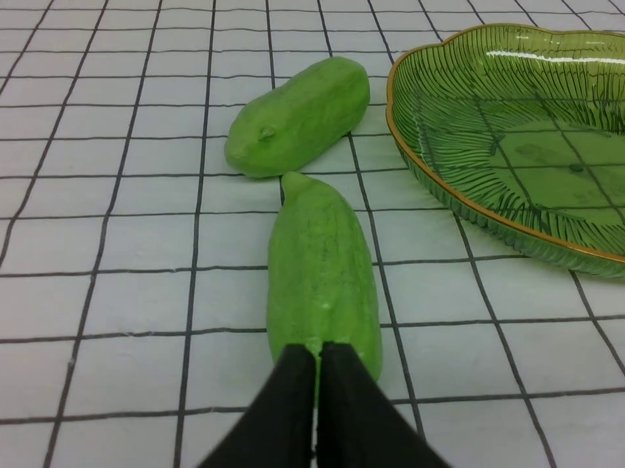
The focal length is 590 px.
**Depth to the green plate at x=538, y=234, please.**
Roughly 10.6 inches.

**Distance of the surface at x=528, y=387 from the lens?**
Depth: 10.2 inches.

**Could you check if the surface at x=457, y=151 is closer to the camera than 9 inches?**
no

**Need depth of the surface at x=200, y=303 from the camera.**
11.0 inches from the camera.

**please estimate depth for the surface at x=74, y=303**
About 10.9 inches from the camera.

**Looking at this photo, what's the depth of the surface at x=542, y=439?**
I'd say 9.5 inches.

**Is the surface at x=109, y=108 set back farther from the camera than the surface at x=229, y=54?**
no

